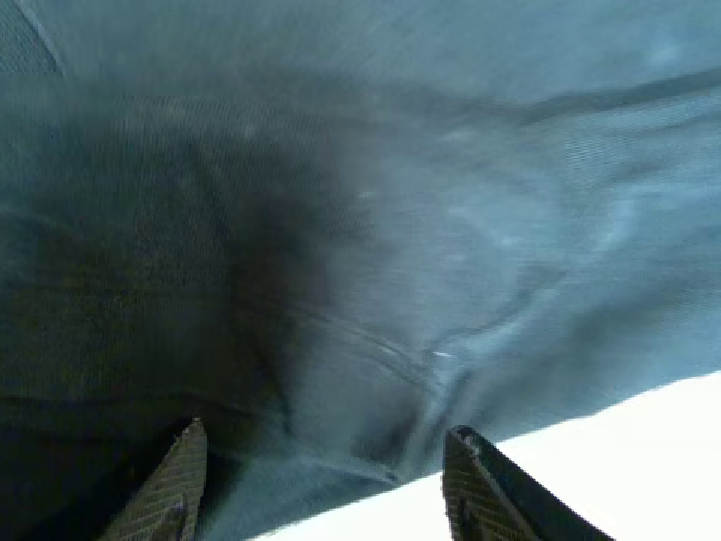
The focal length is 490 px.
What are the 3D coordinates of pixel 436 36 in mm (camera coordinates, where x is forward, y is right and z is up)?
(117, 18, 56)

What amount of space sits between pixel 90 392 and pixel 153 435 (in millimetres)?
17

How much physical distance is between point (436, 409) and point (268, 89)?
9.1cm

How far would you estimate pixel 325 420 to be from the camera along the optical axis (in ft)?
0.40

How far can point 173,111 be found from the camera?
0.10m

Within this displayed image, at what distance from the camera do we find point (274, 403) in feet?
0.39

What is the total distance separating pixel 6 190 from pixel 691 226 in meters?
0.18

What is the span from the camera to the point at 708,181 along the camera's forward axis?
146mm

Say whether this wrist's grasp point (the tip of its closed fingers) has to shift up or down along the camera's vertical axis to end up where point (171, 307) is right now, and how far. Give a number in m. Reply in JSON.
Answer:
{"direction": "up", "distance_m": 0.026}

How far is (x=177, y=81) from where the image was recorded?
10.2 cm

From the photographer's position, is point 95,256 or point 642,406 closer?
point 95,256

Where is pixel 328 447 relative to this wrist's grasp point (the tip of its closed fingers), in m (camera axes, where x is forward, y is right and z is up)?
(0.029, -0.001, -0.011)

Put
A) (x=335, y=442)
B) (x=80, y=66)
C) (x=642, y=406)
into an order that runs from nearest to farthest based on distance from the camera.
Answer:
1. (x=80, y=66)
2. (x=335, y=442)
3. (x=642, y=406)

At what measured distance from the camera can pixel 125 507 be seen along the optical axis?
5.9 cm

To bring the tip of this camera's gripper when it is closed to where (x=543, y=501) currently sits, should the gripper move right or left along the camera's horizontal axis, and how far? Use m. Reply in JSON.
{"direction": "right", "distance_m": 0.031}

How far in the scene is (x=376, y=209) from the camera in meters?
0.12

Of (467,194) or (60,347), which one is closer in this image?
(60,347)

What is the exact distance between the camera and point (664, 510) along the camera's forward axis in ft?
0.54

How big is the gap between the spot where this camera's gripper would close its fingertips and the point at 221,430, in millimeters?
33

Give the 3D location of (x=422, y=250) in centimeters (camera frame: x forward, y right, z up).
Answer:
(12.5, 1.6, 0.5)

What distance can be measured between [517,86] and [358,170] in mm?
47

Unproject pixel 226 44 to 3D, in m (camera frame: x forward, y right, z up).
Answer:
(0.104, -0.029, 0.049)

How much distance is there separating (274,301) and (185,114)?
4.6cm

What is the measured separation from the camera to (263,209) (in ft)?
0.37

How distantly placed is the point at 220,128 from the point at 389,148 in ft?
0.13

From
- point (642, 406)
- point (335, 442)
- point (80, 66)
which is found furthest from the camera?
point (642, 406)
